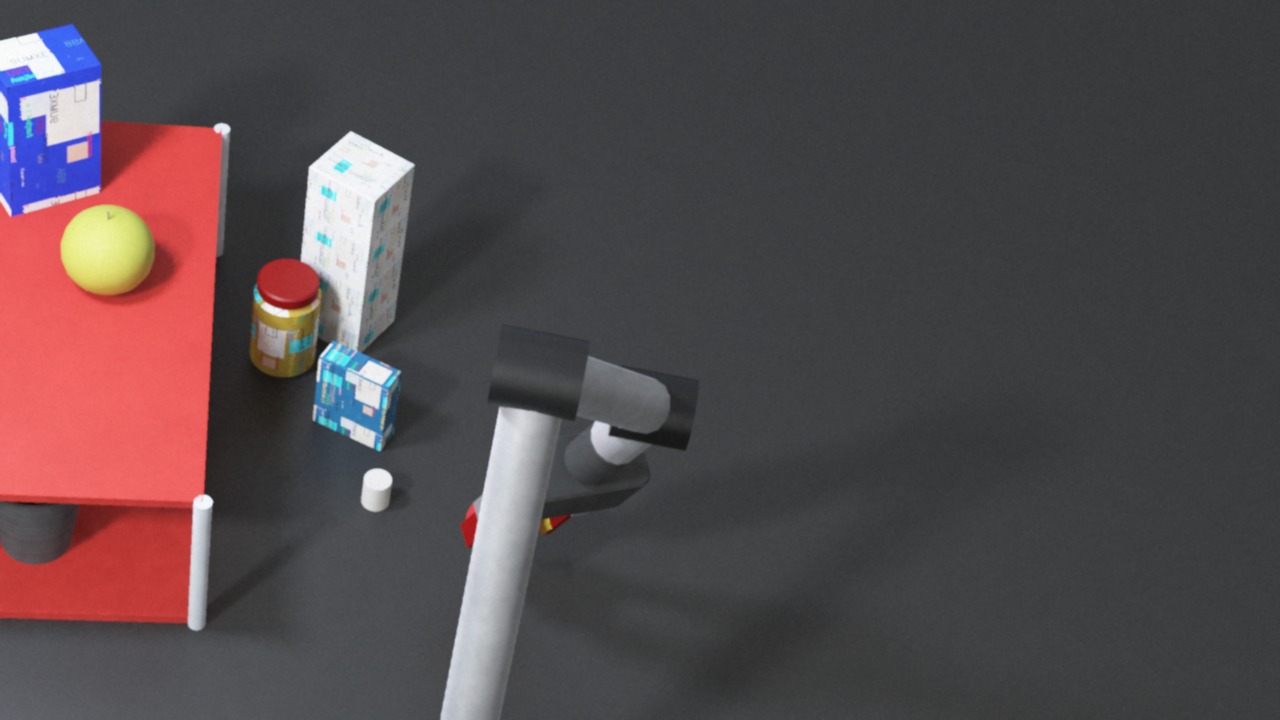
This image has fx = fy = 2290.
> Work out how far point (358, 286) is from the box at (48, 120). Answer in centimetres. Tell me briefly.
Point (358, 286) and the box at (48, 120) sit about 35 centimetres from each other.
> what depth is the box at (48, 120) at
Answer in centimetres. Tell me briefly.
Seen from the camera, the box at (48, 120) lies at a depth of 209 centimetres.
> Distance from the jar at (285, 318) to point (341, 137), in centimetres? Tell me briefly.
Measured point to point, point (341, 137) and the jar at (285, 318) are 39 centimetres apart.
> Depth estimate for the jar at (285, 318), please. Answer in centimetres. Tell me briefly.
From where the picture was taken, the jar at (285, 318) is about 222 centimetres away.
